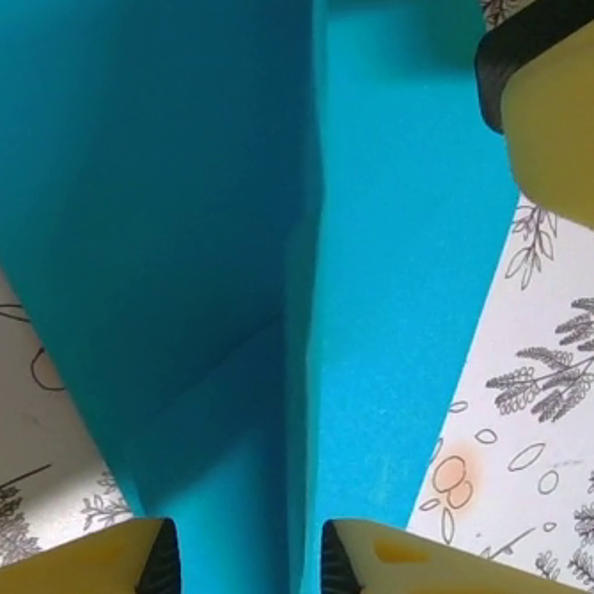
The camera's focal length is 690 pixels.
The gripper is lined up with the paper @ x=176, y=139 once it moves 1.1 centimetres to the left and 4.7 centimetres up.
The range from the camera to the paper @ x=176, y=139 is 10.7 centimetres.
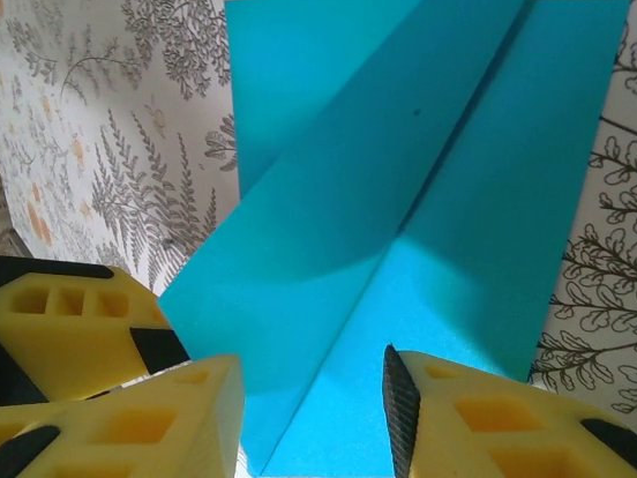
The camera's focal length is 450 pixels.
The gripper is lined up with the paper @ x=424, y=165 once it moves 2.3 centimetres to the right and 3.8 centimetres up.
The range from the camera to the paper @ x=424, y=165 is 9.6 centimetres.
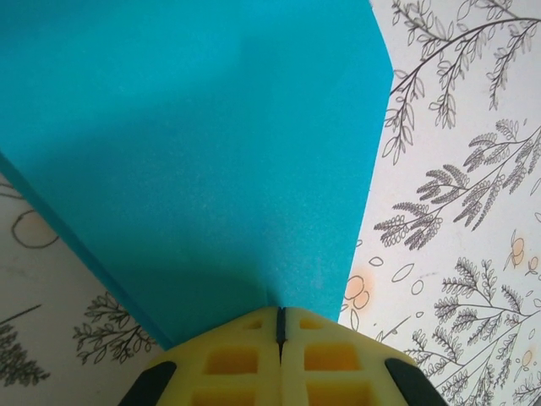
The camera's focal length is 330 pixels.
The gripper is lined up with the paper @ x=194, y=144 once it moves 2.0 centimetres to the left and 5.1 centimetres up.
The range from the camera to the paper @ x=194, y=144 is 7.7 centimetres.
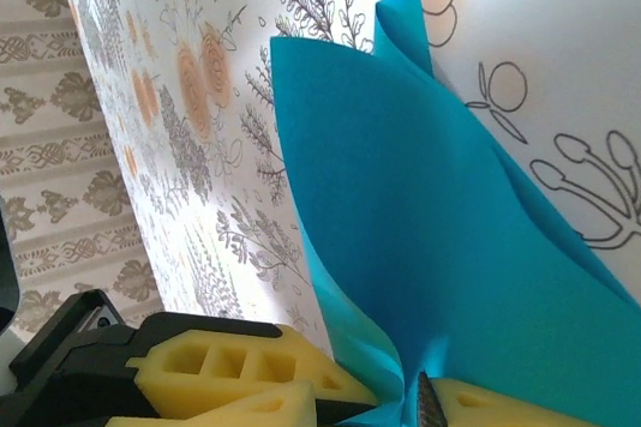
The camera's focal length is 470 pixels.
The gripper is lined up with the curved paper @ x=457, y=246 once it moves 1.4 centimetres to the right and 3.4 centimetres up.
The range from the camera to the curved paper @ x=457, y=246 is 7.9 centimetres.
